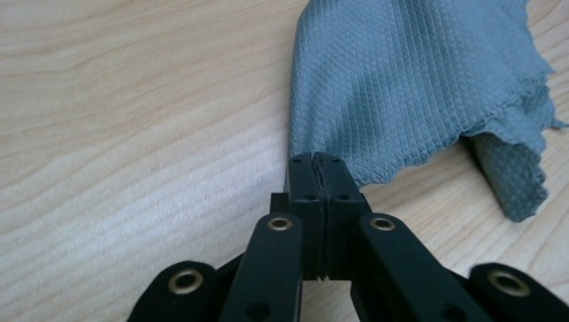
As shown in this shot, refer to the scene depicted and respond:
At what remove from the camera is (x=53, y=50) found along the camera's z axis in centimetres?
14.3

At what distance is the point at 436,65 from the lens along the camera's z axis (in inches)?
4.34

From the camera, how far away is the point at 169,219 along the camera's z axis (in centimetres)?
11.0

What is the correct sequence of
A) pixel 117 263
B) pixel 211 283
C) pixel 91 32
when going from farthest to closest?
1. pixel 91 32
2. pixel 117 263
3. pixel 211 283

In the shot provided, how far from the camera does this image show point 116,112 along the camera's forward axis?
0.129 metres

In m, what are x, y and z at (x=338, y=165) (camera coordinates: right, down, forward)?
(0.017, 0.001, 0.094)

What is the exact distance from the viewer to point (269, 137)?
0.426 ft

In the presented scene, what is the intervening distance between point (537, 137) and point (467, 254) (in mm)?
49

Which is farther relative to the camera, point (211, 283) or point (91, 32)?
point (91, 32)

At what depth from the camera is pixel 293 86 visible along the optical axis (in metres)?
0.122

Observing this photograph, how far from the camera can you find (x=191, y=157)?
12.2cm

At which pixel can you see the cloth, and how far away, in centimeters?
(403, 86), 11.5 centimeters

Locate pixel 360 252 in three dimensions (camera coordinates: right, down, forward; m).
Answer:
(0.018, 0.022, 0.070)

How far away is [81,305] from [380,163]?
0.111m

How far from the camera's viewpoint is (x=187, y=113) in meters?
0.132

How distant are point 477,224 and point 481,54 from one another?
6.7 centimetres

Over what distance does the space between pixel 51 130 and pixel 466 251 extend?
0.580 ft

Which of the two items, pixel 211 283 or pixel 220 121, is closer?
pixel 211 283
